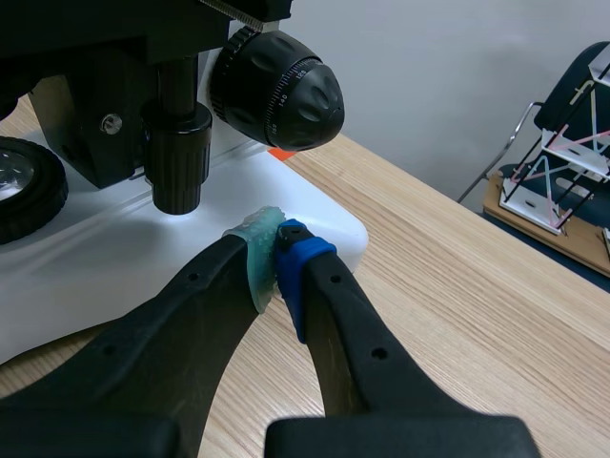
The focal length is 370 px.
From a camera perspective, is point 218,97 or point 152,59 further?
point 218,97

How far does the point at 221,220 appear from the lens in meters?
0.221

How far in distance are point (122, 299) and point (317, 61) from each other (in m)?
0.159

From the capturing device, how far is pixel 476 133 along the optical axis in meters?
1.160

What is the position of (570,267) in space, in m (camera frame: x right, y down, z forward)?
(0.620, 0.097, 0.881)

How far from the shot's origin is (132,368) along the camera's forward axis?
0.062m

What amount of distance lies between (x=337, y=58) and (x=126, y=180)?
1.083 metres

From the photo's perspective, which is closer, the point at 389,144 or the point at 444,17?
the point at 444,17

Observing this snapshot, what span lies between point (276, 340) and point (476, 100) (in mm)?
1096

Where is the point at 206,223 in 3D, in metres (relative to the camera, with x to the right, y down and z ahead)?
(-0.060, -0.002, 0.215)

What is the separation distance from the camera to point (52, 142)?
0.197 meters

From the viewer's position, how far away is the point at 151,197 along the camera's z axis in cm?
20.5

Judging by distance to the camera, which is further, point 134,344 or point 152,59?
point 152,59

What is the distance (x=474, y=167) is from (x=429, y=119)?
225 millimetres

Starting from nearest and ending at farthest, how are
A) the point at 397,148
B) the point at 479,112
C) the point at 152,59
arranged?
the point at 152,59
the point at 479,112
the point at 397,148

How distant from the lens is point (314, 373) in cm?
22.4

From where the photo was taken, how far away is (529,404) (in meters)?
0.247

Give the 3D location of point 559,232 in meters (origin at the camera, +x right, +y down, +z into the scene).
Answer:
(0.611, 0.013, 0.910)

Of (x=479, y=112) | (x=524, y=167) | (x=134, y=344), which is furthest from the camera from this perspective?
(x=479, y=112)

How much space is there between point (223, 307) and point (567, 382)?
0.284 m

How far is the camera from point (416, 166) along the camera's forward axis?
1300mm

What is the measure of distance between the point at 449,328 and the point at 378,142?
3.556 feet

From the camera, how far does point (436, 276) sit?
0.312 m
